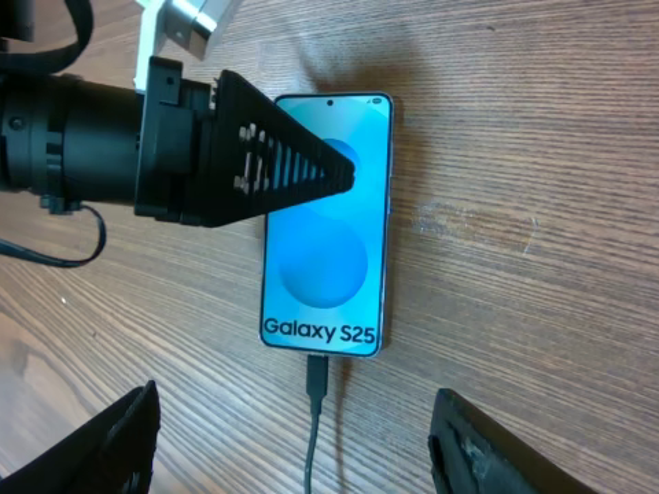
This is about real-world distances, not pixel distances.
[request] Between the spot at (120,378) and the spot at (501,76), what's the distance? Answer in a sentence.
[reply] The actual distance between the spot at (120,378) and the spot at (501,76) is close to 37.3 centimetres.
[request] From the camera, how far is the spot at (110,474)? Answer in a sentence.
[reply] Relative to the camera, the spot at (110,474) sits at a depth of 7.0 centimetres.
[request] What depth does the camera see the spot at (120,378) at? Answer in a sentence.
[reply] From the lens, the spot at (120,378) is about 38.4 centimetres away.
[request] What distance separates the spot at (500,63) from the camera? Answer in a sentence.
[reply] Judging by eye, the spot at (500,63) is 22.2 centimetres from the camera.
